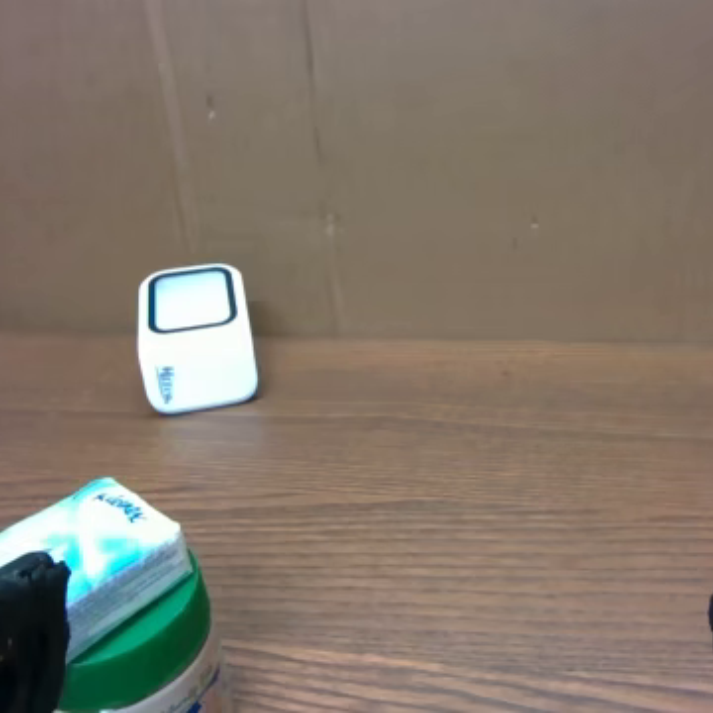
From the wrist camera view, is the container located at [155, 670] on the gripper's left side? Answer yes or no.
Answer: yes
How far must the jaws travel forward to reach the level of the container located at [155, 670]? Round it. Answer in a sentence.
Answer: Ignoring sideways offset, the container located at [155, 670] is ahead of the fingertips along the tool axis by 3 in.
